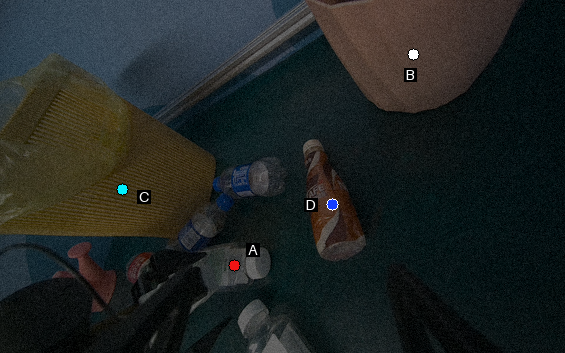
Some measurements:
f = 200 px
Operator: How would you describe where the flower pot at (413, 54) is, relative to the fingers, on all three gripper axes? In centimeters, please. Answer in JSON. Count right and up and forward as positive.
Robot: {"right_cm": 11.7, "up_cm": 8.8, "forward_cm": 13.4}
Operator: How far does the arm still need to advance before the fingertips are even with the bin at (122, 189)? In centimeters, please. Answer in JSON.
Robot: {"estimate_cm": 20.1}
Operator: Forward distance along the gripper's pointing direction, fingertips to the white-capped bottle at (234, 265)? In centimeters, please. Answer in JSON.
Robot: {"estimate_cm": 14.2}
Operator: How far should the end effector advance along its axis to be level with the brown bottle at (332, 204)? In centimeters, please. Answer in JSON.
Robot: {"estimate_cm": 12.5}
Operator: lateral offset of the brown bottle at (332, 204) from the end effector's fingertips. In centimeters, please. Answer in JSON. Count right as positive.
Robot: {"right_cm": 6.0}
